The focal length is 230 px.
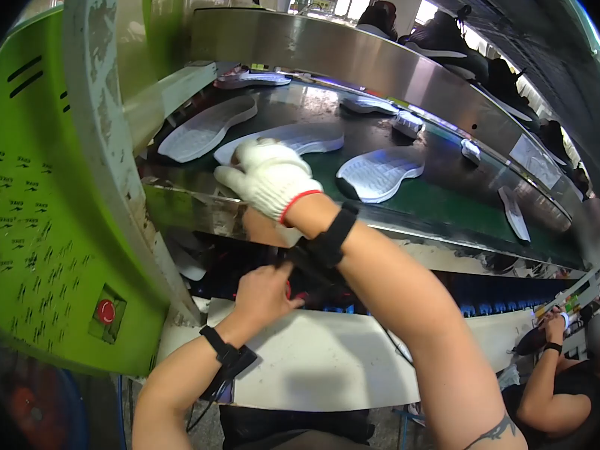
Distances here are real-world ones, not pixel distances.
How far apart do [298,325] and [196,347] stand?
27.0cm

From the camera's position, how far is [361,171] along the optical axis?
0.405 m

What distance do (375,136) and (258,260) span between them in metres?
0.441

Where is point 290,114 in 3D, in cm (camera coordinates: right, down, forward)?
(-2.4, -27.2, 52.2)

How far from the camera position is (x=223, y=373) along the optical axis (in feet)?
1.053

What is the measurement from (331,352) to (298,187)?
420 mm

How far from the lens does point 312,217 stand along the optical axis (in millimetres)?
237

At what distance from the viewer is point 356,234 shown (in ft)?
0.750

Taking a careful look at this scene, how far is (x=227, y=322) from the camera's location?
342 mm

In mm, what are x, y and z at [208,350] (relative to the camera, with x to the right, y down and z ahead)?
(-137, 188, 288)

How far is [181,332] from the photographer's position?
0.438 meters

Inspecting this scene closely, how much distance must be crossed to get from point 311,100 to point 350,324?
62.7 centimetres

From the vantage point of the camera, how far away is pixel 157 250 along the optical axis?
0.750 ft

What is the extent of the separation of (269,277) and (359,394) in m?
0.366

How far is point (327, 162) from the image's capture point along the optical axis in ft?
1.346

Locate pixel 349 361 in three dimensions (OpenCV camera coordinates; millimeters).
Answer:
(117, 327, 473)

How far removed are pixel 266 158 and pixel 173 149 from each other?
0.690ft

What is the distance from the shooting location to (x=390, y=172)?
42.4 centimetres
